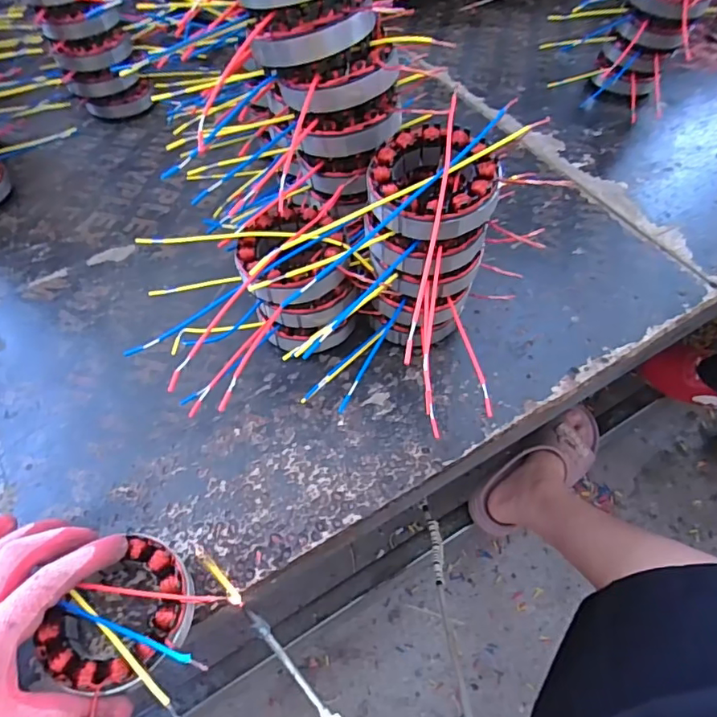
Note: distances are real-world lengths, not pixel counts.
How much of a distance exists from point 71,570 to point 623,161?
0.670 m

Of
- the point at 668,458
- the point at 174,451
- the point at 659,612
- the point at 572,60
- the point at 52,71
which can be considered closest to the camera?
the point at 174,451

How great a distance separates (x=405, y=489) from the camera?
1.262 ft

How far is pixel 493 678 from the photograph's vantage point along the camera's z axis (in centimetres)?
78.9

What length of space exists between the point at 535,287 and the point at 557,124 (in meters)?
0.288

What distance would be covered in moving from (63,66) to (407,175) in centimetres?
47.8

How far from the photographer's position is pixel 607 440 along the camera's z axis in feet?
3.285

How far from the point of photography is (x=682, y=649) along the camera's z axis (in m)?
0.446

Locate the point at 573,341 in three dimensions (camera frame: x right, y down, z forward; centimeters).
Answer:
(19.0, -1.5, 45.9)

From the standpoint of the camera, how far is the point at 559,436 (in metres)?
0.756

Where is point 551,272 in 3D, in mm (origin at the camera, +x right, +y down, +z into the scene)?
(189, -85, 510)

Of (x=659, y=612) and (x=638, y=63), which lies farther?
(x=638, y=63)

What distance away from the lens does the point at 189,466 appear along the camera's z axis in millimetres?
395

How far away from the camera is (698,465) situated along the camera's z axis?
0.954m

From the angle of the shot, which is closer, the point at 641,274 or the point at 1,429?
the point at 1,429

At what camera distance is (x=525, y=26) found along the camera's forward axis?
0.819 meters

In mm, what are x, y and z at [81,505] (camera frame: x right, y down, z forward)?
(-200, 106, 377)

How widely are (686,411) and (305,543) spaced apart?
0.953 m

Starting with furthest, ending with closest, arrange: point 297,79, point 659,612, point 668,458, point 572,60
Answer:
point 668,458, point 572,60, point 659,612, point 297,79

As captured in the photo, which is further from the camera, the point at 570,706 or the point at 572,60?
the point at 572,60

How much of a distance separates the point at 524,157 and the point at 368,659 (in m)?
0.743

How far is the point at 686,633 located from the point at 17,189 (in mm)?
801

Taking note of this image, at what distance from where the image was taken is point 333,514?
1.224ft
